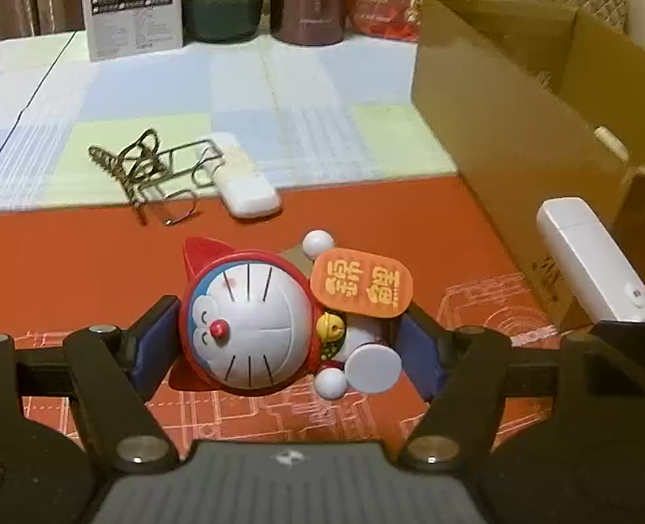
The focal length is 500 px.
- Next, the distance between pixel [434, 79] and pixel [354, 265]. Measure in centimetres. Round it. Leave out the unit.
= 38
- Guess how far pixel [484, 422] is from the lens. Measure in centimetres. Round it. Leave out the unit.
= 7
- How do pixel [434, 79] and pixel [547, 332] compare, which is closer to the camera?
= pixel [547, 332]
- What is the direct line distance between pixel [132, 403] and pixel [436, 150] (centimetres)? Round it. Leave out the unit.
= 44
